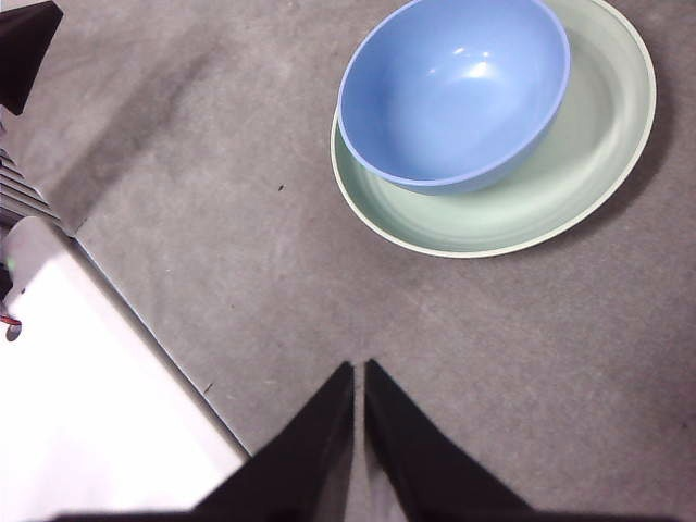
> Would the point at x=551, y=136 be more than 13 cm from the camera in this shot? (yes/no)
Yes.
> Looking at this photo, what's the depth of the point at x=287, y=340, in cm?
It's roughly 33.8 cm from the lens.
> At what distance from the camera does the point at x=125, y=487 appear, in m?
It's 0.347 m away.
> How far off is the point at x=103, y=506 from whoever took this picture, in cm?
I'd estimate 34.9 cm.
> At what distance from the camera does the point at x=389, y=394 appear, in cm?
That's 10.1 cm.
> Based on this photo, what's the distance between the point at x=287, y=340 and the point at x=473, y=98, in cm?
I get 21.0 cm.
